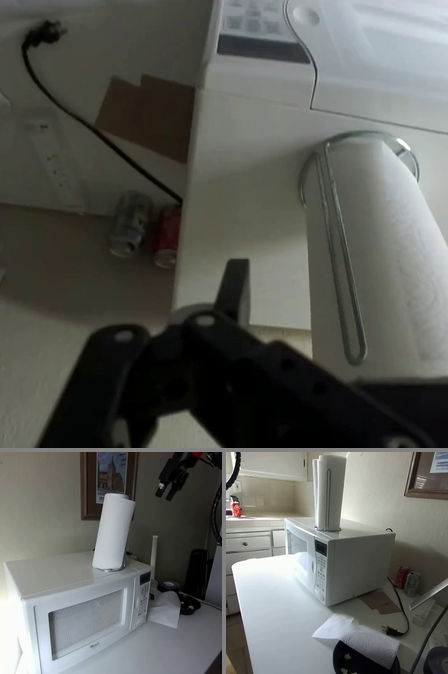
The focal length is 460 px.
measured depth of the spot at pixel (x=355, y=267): 30 cm
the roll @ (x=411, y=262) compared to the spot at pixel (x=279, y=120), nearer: the roll @ (x=411, y=262)
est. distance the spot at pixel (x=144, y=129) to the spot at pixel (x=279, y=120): 42 cm
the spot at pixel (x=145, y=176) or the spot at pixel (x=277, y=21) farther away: the spot at pixel (x=145, y=176)
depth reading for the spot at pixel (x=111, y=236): 82 cm
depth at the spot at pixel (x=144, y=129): 79 cm
